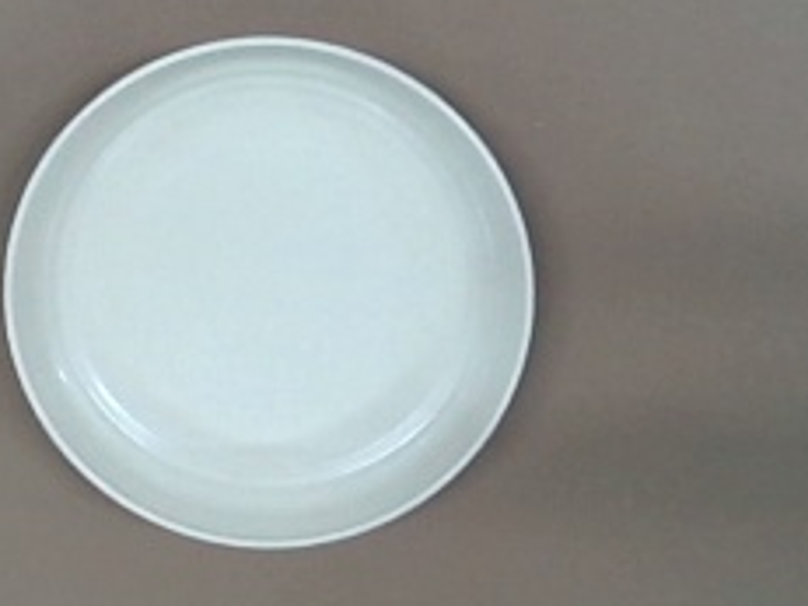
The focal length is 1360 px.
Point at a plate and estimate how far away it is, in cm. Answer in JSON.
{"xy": [267, 292], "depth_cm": 52.7}
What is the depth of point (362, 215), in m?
0.519
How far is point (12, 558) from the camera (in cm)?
56.1
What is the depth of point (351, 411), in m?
0.538
